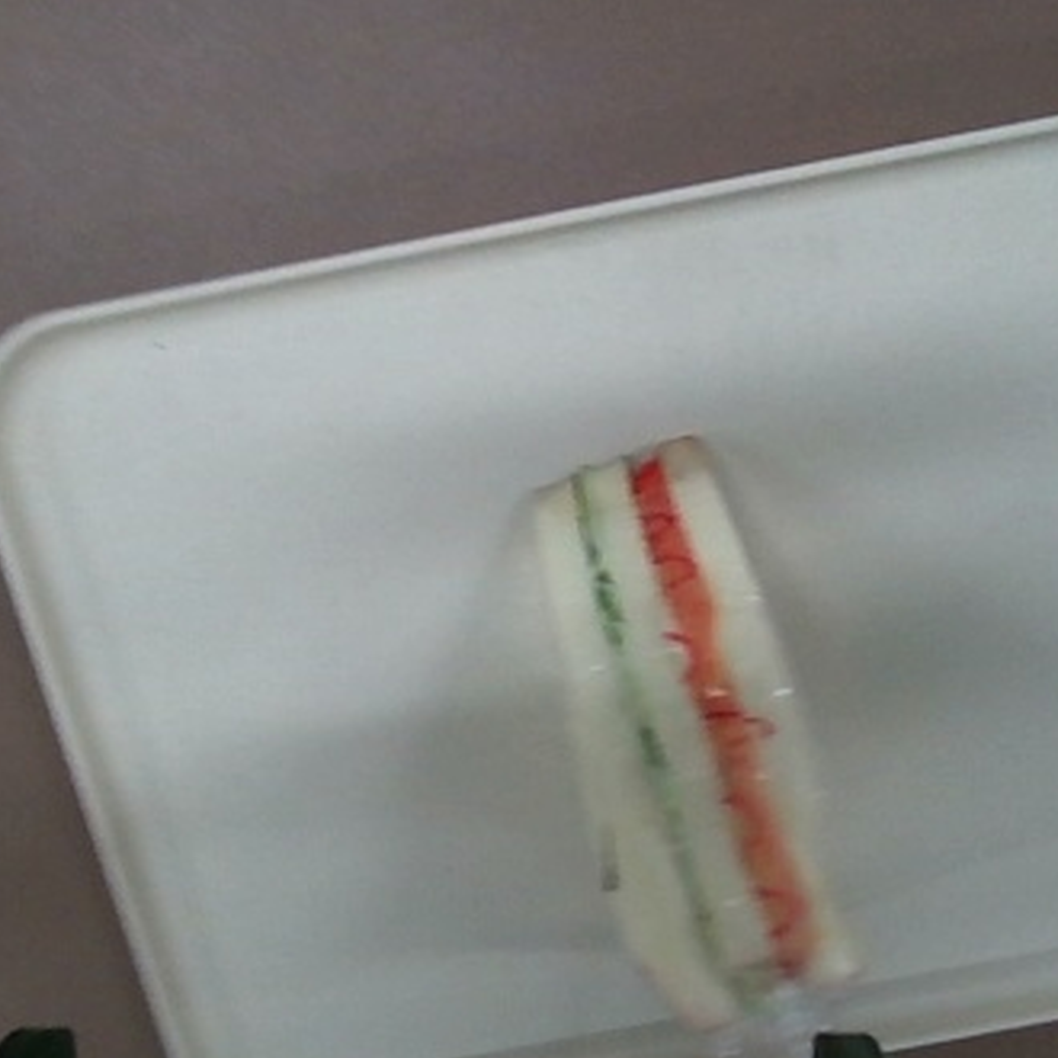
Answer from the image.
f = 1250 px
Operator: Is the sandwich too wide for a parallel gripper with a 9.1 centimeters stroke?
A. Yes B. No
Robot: B.
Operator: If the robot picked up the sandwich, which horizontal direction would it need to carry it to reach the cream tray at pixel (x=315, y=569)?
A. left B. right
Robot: A.
